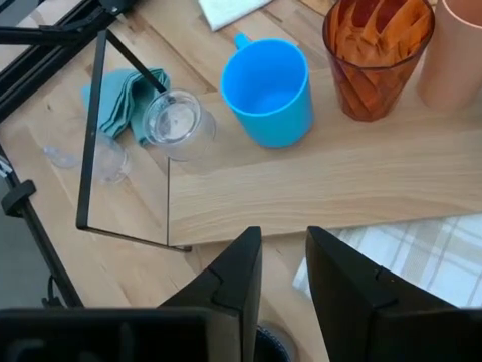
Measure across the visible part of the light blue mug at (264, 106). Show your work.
Real span ≈ 10.8 cm
Edges: (260, 144), (274, 39)
Apparent span = √((274 − 260)² + (144 − 39)²) = 106 px
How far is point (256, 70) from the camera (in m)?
0.357
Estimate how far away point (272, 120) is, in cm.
31.0
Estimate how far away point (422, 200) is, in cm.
33.3
